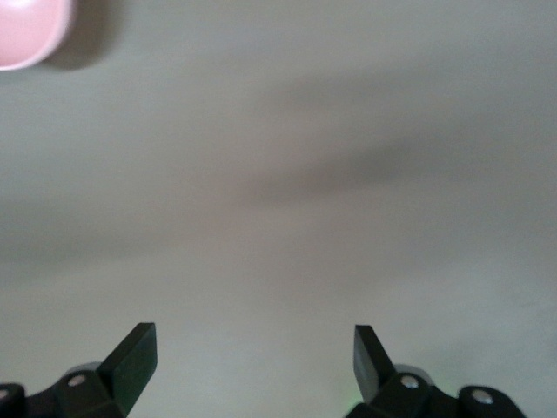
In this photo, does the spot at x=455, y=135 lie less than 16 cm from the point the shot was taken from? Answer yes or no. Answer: No
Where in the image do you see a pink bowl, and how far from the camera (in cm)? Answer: x=26, y=30, 29.8 cm
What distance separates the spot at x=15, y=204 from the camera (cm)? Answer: ~37.7 cm
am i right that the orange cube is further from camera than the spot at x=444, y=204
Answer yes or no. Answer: Not in this picture
